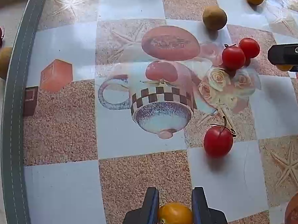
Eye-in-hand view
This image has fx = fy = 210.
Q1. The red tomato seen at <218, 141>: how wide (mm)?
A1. The breadth of the red tomato seen at <218, 141> is about 26 millimetres.

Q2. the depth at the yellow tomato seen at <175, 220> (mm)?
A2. From the lens, the yellow tomato seen at <175, 220> is about 104 millimetres away.

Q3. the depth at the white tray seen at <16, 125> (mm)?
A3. The white tray seen at <16, 125> is at a depth of 116 millimetres.

